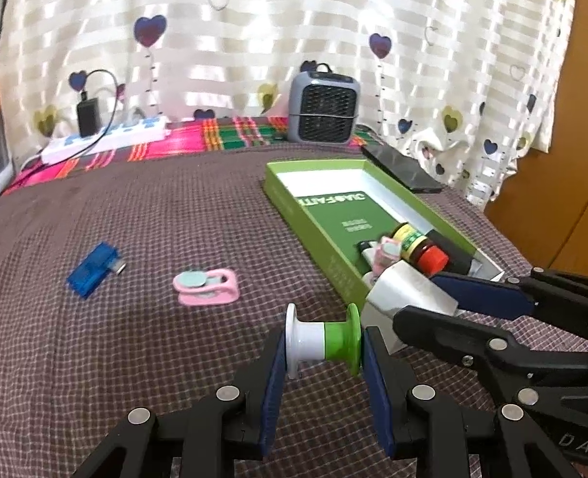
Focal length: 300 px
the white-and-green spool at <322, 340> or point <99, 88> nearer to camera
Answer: the white-and-green spool at <322, 340>
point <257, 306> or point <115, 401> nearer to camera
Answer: point <115, 401>
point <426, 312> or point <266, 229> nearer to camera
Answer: point <426, 312>
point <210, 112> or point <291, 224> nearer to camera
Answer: point <291, 224>
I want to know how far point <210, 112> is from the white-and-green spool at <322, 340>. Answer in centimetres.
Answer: 59.1cm
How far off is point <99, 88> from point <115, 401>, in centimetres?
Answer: 58.0cm
